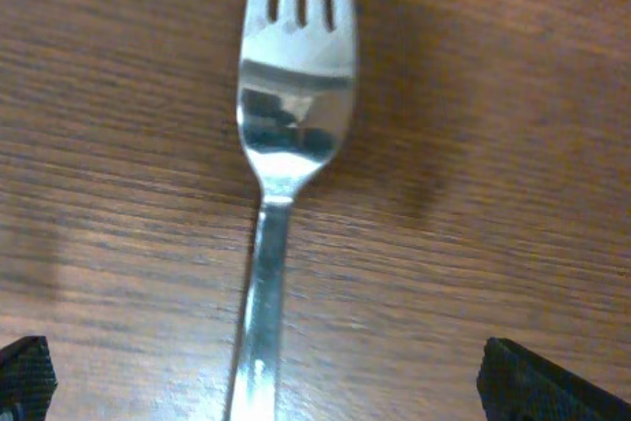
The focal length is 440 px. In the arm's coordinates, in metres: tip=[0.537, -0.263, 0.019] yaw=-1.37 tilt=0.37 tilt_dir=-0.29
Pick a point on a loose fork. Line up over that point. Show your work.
Loose fork: at (286, 157)
Spot straight below the gripper: (244, 317)
Error right in the image ≈ 0.007 m
Error up in the image ≈ 0.044 m
Image right, in the arm's axes = (cos(yaw), sin(yaw)) = (cos(-1.37), sin(-1.37)) = (0.199, -0.980)
Image up, in the arm's axes = (-sin(yaw), cos(yaw)) = (0.980, 0.199)
Move = error right · image right + error up · image up = 0.007 · (0.199, -0.980) + 0.044 · (0.980, 0.199) = (0.045, 0.002) m
Goal = tip + move = (0.537, -0.263) + (0.045, 0.002) = (0.582, -0.261) m
Distance to move = √(0.045² + 0.002²) = 0.045 m
Lined up before moving (within 0.02 m)? 0.045 ≥ 0.02, so no
